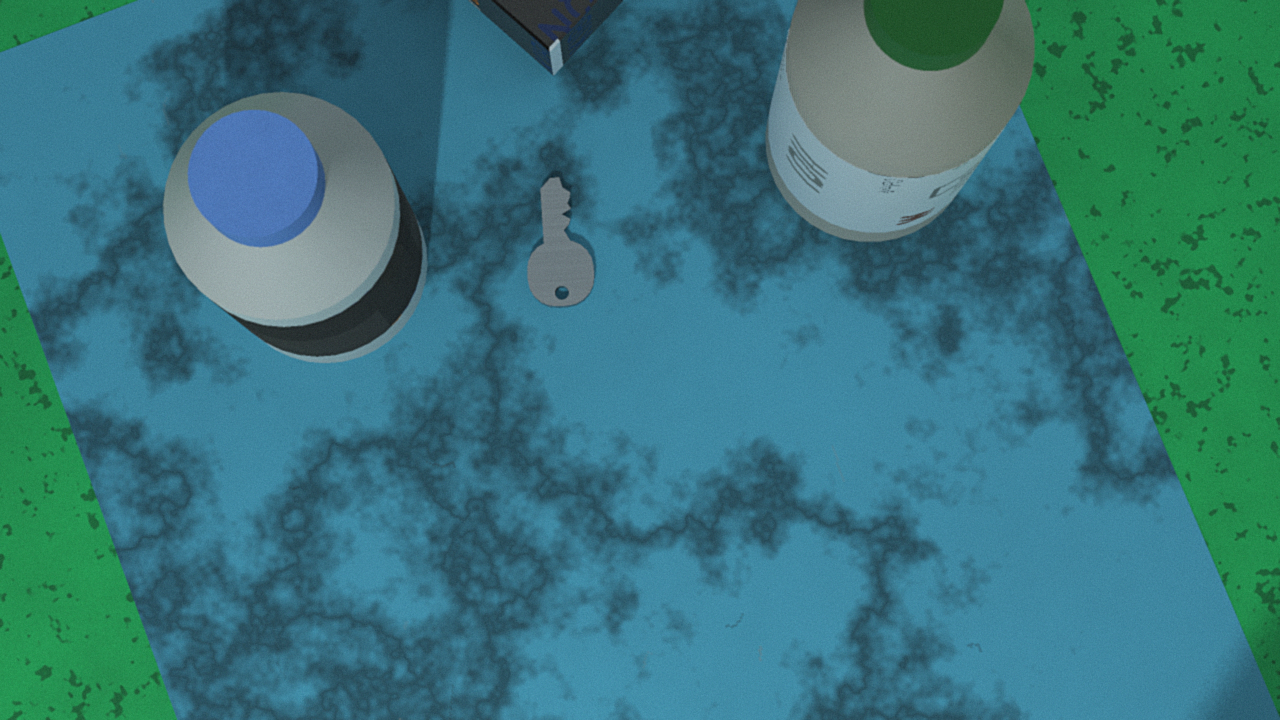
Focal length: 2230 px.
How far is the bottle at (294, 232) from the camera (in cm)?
54.5
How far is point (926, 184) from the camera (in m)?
0.560
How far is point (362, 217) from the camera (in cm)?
54.1
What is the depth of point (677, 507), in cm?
62.7
